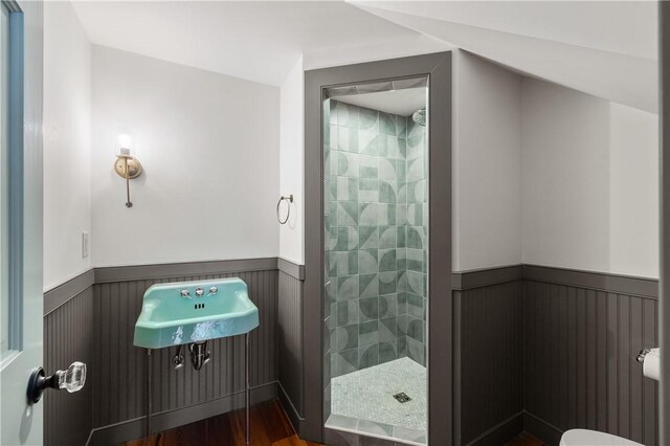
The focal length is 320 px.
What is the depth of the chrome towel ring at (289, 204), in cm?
217.6
